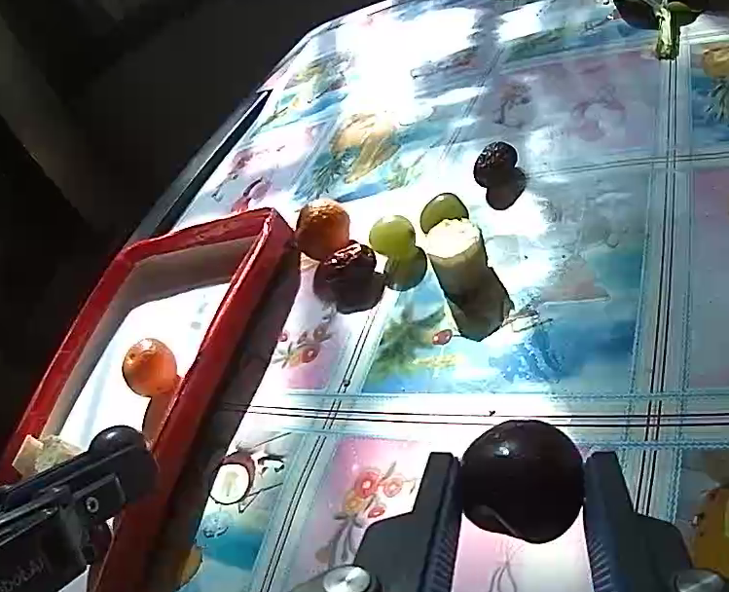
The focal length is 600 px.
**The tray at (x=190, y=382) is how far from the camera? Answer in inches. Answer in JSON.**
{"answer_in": 12.1}

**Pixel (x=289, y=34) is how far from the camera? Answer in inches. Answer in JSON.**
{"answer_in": 60.6}

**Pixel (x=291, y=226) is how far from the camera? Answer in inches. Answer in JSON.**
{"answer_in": 16.7}

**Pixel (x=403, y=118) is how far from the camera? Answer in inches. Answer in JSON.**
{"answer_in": 17.9}

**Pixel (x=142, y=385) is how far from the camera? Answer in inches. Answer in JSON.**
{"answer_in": 13.7}

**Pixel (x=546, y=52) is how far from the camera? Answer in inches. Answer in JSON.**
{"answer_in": 16.6}

